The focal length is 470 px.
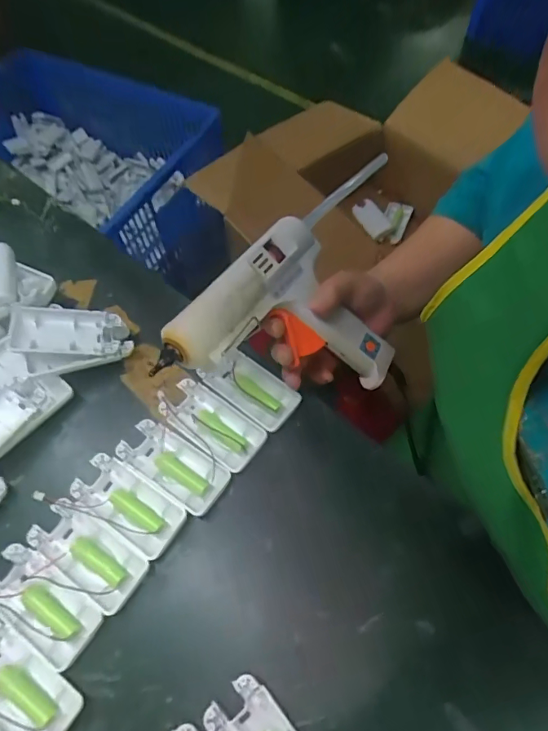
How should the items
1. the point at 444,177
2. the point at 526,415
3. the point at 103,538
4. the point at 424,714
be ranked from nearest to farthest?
the point at 526,415
the point at 424,714
the point at 103,538
the point at 444,177

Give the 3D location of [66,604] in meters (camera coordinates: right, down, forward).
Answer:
(-0.156, 0.179, 0.349)

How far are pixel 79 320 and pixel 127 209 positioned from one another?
2.057 ft

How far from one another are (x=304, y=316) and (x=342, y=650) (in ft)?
0.843

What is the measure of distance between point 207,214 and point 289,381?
3.031ft

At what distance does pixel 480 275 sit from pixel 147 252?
3.490 ft

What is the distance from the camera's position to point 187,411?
0.420 meters

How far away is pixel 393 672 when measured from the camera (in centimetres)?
33.3

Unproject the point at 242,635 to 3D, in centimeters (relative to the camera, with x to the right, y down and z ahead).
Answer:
(-2.3, 19.9, 34.2)

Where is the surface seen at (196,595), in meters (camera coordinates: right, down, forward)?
(-0.059, 0.175, 0.355)

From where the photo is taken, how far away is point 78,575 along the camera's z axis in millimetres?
355

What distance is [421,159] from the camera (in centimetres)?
77.2

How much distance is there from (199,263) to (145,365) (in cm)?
99.1

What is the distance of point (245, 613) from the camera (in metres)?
0.348

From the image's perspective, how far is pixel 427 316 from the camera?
338mm

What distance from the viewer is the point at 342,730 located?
12.48 inches

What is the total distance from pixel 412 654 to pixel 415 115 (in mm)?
727

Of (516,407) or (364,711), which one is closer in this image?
(516,407)

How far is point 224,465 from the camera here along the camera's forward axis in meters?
0.390

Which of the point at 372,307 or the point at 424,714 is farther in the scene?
the point at 372,307

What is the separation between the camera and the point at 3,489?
15.28 inches

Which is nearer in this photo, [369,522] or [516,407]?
[516,407]

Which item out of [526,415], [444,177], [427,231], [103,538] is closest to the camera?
[526,415]
